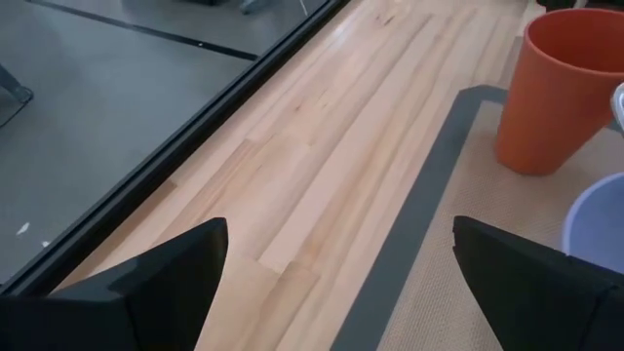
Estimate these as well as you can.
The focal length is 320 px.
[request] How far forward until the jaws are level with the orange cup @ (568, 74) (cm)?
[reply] Looks like 10.4 centimetres.
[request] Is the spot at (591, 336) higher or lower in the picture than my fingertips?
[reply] In the picture, the spot at (591, 336) appears lower than the fingertips.
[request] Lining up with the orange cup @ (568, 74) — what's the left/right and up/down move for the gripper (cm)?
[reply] Correction is 14.4 centimetres right and 5.0 centimetres up.
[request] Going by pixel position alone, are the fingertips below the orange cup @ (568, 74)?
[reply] Yes.
